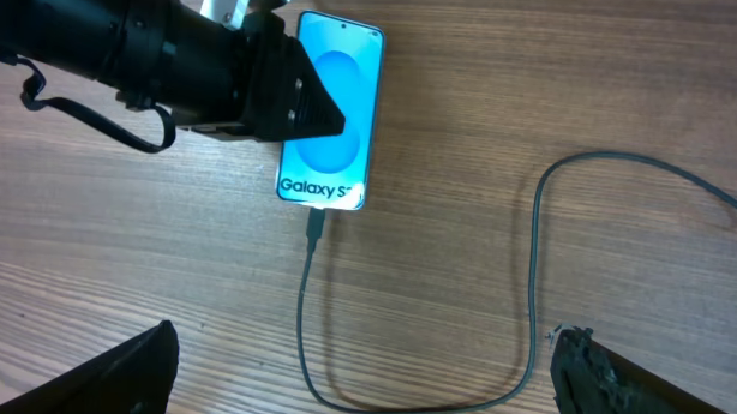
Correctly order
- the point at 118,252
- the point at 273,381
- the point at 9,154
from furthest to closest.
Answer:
1. the point at 9,154
2. the point at 118,252
3. the point at 273,381

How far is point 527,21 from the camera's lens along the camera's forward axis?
298 mm

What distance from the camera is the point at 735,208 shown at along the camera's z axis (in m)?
0.270

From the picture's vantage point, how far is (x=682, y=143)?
0.909ft

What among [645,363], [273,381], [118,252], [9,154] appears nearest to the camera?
[645,363]

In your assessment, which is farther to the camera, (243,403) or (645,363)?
(243,403)

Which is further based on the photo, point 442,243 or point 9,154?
point 9,154

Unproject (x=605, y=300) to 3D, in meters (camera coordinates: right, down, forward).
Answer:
(0.173, 0.069, 0.284)

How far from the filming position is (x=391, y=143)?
0.316 m

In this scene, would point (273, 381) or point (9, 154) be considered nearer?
point (273, 381)

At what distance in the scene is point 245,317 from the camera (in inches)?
13.24

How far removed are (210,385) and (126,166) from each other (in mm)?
216

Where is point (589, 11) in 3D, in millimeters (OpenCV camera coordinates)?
(166, -147, 290)

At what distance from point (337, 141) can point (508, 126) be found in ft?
0.435

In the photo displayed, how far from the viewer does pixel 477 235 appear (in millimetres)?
302

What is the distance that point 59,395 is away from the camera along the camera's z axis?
61 millimetres

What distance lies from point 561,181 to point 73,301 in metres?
0.449

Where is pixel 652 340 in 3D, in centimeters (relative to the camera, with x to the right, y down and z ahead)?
(20.3, 9.6, 27.8)

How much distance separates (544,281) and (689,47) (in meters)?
0.197

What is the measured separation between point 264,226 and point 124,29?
0.187 meters

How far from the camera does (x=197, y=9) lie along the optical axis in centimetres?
35.0

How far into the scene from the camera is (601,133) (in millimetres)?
287
